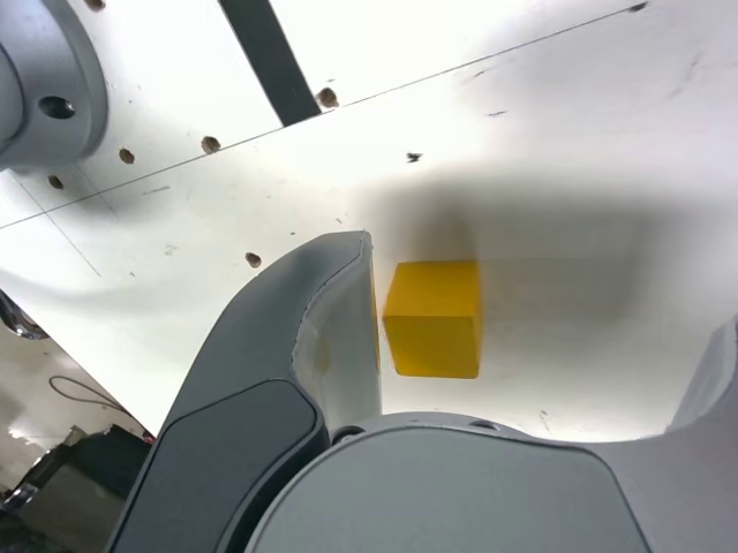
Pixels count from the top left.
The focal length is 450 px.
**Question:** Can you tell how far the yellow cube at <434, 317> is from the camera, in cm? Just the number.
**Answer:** 19.3

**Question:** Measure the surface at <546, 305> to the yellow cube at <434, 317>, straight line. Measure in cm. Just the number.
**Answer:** 6.8

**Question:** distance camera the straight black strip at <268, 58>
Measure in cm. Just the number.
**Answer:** 18.0

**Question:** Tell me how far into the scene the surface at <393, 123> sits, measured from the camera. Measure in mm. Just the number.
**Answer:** 185

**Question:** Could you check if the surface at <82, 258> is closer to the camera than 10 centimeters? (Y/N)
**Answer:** N

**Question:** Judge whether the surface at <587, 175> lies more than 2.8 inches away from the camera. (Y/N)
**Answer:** Y

